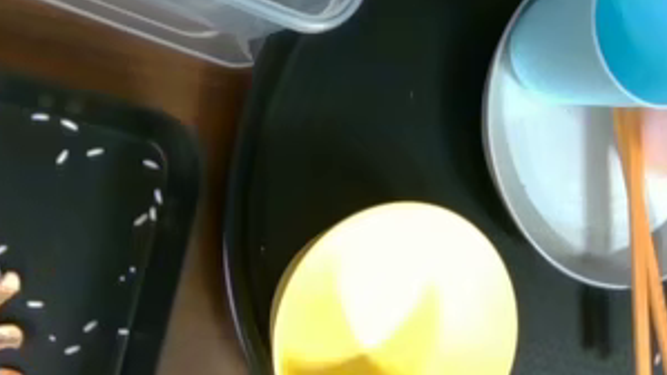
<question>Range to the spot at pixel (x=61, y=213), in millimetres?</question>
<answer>318 millimetres.</answer>
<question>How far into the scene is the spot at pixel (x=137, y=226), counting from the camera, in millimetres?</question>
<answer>329 millimetres.</answer>
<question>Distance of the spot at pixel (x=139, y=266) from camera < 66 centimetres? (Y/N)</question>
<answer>Y.</answer>
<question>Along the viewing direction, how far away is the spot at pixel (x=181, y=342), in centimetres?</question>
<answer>34.1 centimetres.</answer>
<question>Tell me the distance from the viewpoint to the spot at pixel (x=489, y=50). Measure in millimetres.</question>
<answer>389 millimetres.</answer>
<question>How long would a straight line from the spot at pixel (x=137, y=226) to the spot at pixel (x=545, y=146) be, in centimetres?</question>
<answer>22.1 centimetres.</answer>
